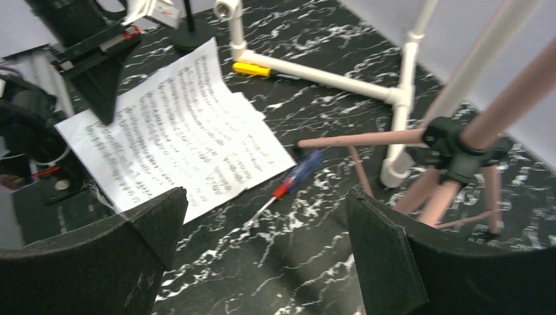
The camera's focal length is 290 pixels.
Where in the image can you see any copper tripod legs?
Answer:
(452,147)
